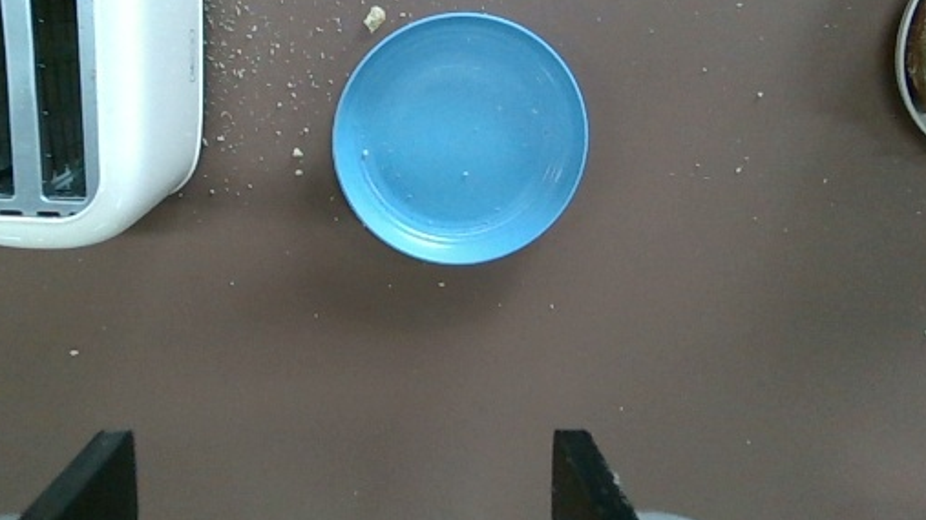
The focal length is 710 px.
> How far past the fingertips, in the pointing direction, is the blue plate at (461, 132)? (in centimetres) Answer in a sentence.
Only counting the approach direction, the blue plate is forward of the fingertip plane by 40.3 cm.
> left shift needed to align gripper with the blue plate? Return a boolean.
false
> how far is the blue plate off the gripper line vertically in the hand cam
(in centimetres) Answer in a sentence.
In end-effector coordinates, the vertical delta from the gripper's pointing axis to the blue plate is 6.3 cm up.
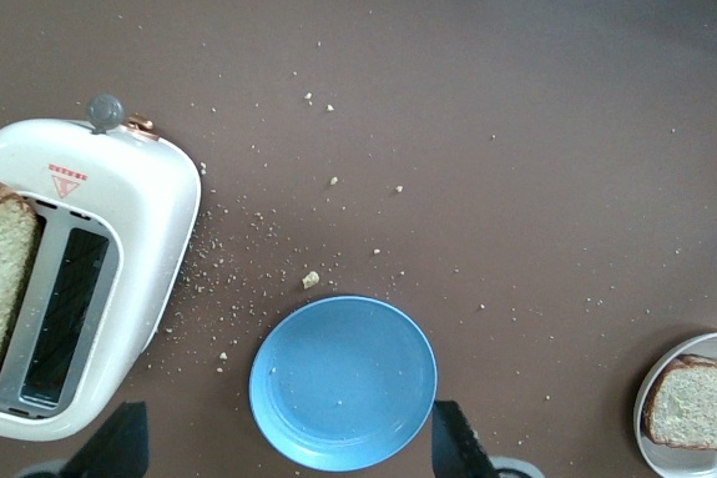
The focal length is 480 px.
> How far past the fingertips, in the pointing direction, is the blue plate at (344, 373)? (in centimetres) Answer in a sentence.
Only counting the approach direction, the blue plate is forward of the fingertip plane by 34.5 cm.
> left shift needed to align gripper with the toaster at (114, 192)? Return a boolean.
true
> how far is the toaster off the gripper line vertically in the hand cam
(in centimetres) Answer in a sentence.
In end-effector coordinates, the vertical delta from the gripper's pointing axis to the toaster is 7.2 cm up.
